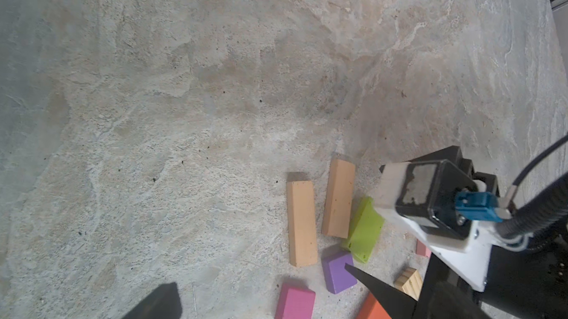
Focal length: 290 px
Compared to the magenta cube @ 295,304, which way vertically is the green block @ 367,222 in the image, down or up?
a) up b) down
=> a
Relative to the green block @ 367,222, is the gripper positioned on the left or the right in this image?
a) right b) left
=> b
